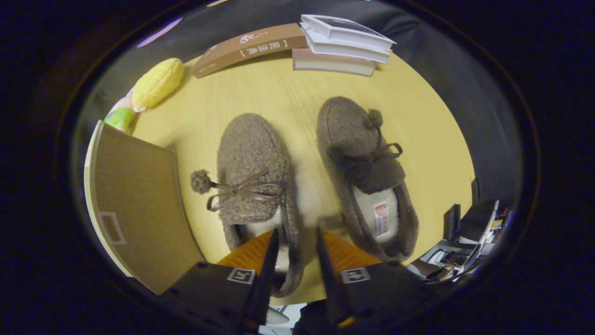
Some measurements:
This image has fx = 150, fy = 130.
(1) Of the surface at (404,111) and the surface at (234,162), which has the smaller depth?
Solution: the surface at (234,162)
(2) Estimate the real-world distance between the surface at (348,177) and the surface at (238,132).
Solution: 12.7 cm
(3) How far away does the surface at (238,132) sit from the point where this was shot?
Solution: 15.4 cm
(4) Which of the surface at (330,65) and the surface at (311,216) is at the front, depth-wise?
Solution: the surface at (311,216)
